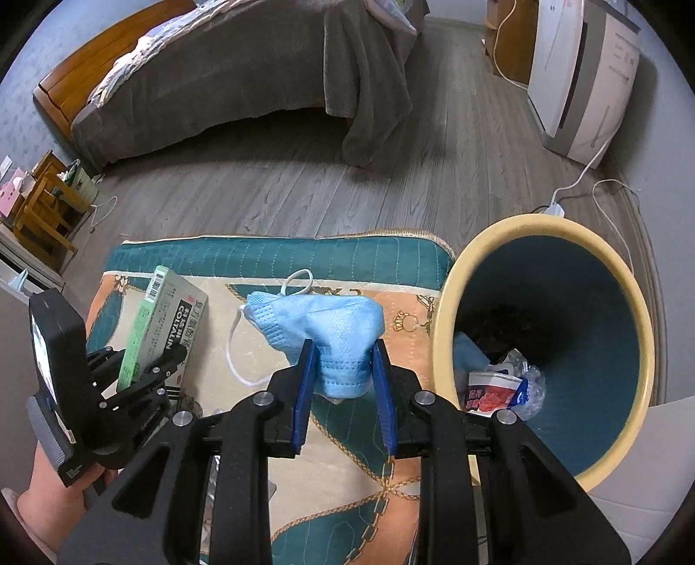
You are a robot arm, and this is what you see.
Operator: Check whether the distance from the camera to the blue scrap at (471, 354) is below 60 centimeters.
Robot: Yes
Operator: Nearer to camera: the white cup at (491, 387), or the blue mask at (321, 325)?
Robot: blue mask
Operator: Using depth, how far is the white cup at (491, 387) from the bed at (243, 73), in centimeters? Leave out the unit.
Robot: 84.6
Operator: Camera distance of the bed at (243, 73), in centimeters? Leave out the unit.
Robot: 49.5
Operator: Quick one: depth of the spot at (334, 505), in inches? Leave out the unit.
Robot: 6.1
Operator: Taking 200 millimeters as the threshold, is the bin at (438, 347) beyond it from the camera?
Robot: No
